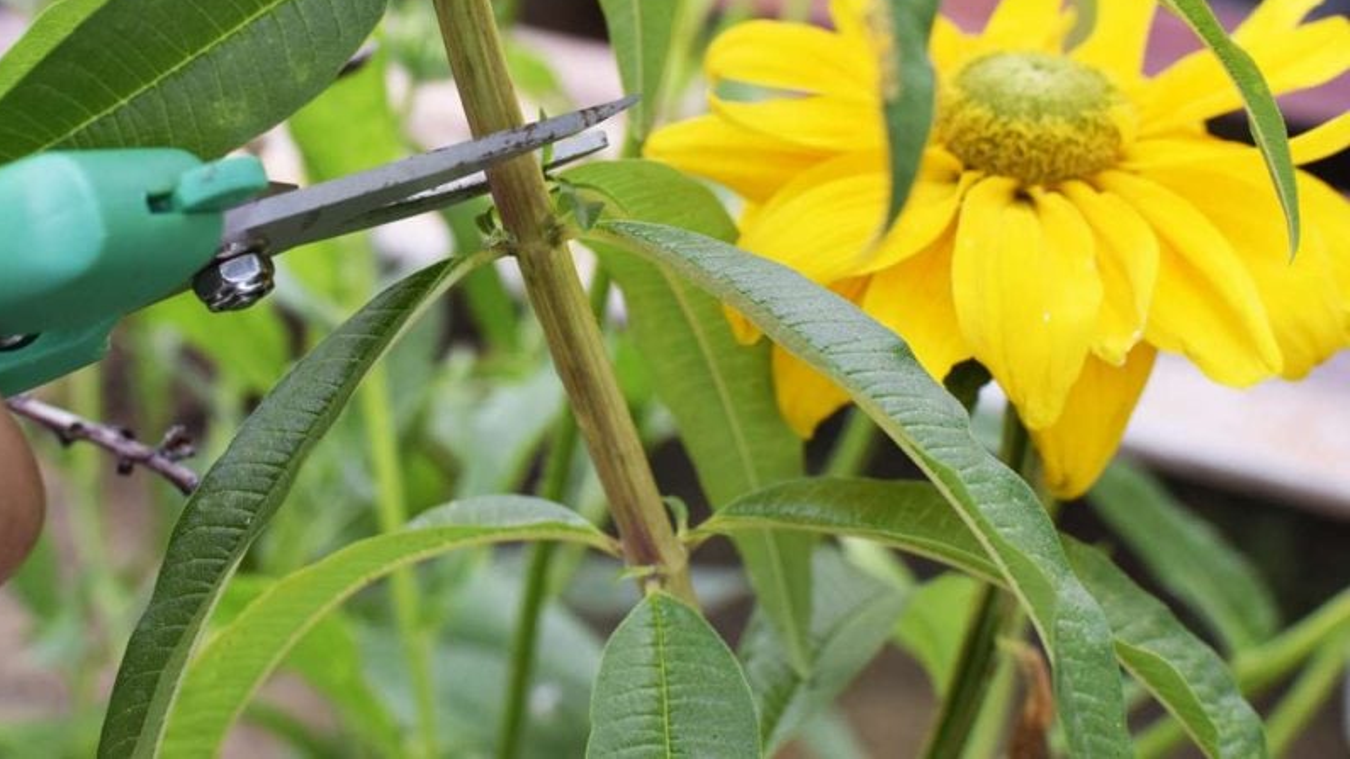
<question>How far away does the pruning shears sit from the point where this was shot? In meters, please. Leave out the unit.</question>
<answer>0.274</answer>
<question>Estimate the true distance between the pruning shears at column 138, row 238 and the scissor blade pair at column 394, row 187. In meters, please. Leave out the unit.</question>
<answer>0.041</answer>
<question>The flower center disc at column 1035, row 118 closer than the scissor blade pair? Write 1 for yes and 0 for no.</question>
<answer>0</answer>
<question>What is the depth value of the green foliage at column 194, row 41? In meters, please. Leave out the unit.</question>
<answer>0.284</answer>
